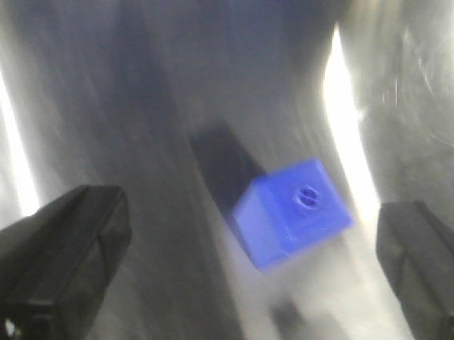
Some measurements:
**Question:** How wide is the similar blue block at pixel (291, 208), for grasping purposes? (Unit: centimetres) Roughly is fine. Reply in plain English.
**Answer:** The estimated width of the similar blue block at pixel (291, 208) is 4 centimetres.

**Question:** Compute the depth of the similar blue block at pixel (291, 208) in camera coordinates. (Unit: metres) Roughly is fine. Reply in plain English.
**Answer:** The similar blue block at pixel (291, 208) appears at a camera distance of 0.21 metres.

